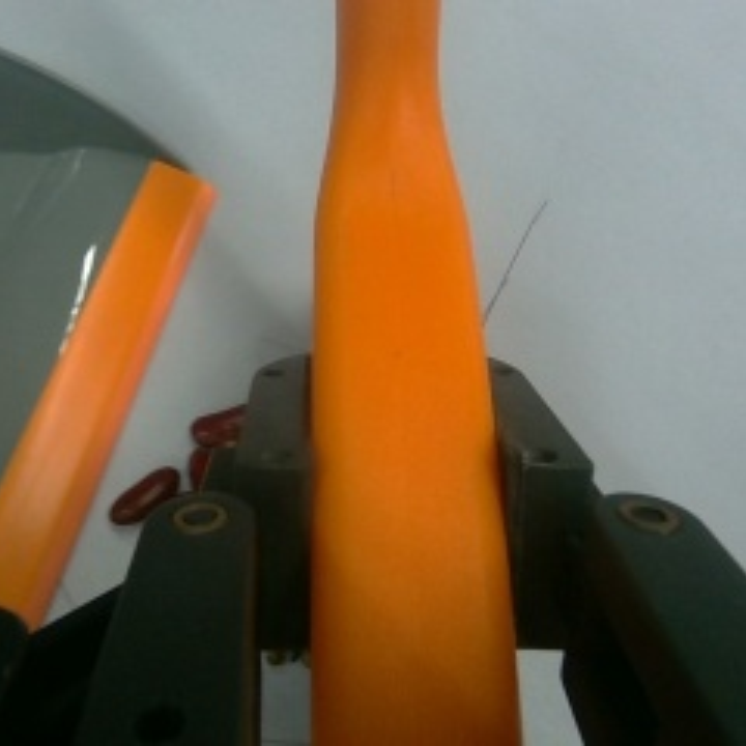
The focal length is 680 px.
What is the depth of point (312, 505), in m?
0.082
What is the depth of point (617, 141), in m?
0.189
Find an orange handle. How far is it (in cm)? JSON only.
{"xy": [411, 644], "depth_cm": 7.3}
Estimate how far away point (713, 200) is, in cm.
18.5
